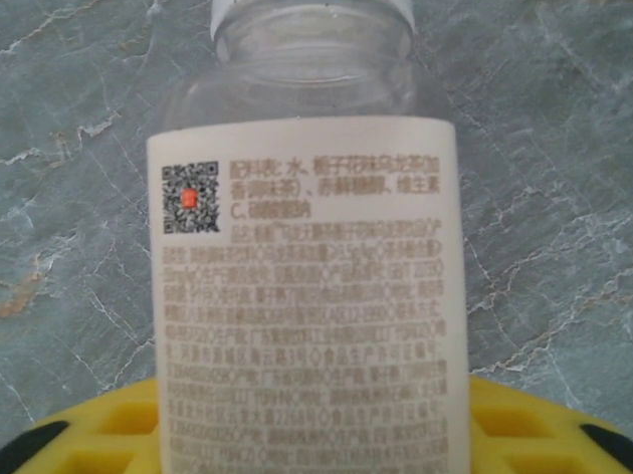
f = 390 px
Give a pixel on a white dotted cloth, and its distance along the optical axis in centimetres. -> No white dotted cloth in view.
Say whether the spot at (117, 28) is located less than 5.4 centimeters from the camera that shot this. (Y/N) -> N.
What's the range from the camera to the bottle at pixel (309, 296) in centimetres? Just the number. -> 4.9
